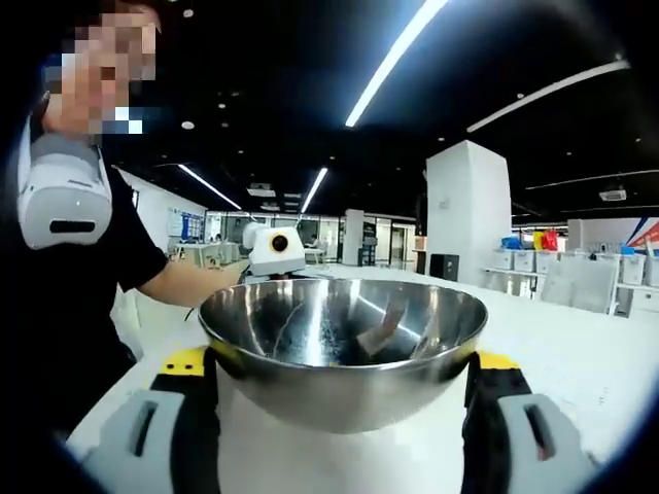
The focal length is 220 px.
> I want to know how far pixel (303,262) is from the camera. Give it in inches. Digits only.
11.5
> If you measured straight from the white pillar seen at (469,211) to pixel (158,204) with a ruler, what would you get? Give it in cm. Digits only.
770.8
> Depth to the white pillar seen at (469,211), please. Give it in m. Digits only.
2.506
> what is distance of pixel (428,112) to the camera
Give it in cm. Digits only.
231.0
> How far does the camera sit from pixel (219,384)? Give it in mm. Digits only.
215
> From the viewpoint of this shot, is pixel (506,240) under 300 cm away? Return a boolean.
true
